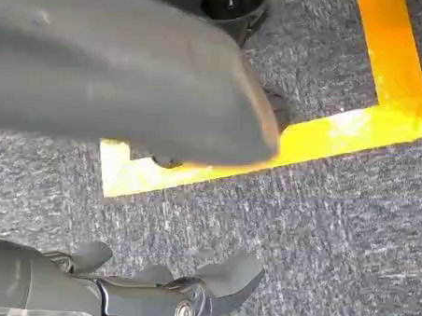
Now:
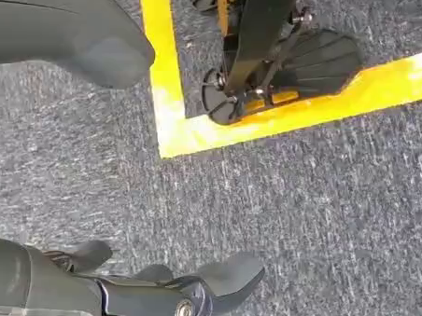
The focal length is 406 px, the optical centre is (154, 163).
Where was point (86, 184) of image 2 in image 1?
[27, 220]
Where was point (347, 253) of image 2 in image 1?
[276, 293]
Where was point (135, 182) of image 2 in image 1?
[78, 219]
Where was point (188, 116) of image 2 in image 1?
[132, 157]
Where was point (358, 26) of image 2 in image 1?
[288, 86]
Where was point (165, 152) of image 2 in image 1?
[109, 191]
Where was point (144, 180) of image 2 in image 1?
[86, 218]
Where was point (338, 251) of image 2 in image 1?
[267, 291]
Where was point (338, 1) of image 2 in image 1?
[270, 63]
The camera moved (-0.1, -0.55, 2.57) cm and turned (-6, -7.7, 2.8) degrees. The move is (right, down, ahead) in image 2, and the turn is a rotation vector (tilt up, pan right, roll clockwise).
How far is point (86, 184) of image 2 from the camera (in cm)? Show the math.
Same point in image 1: (27, 220)
Lens distortion: small
Corrected for the turn = (27, 220) rotated by (6, 7.7, -2.8) degrees = (88, 181)
Disparity in y = 181 - 184 = -3 px, too small to triangulate
Depth by eye ≈ 88.0 cm
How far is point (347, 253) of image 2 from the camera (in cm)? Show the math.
Same point in image 1: (276, 293)
Lens distortion: small
Corrected for the turn = (276, 293) rotated by (6, 7.7, -2.8) degrees = (340, 245)
Disparity in y = 245 - 253 = -8 px, too small to triangulate
Depth by eye ≈ 59.0 cm
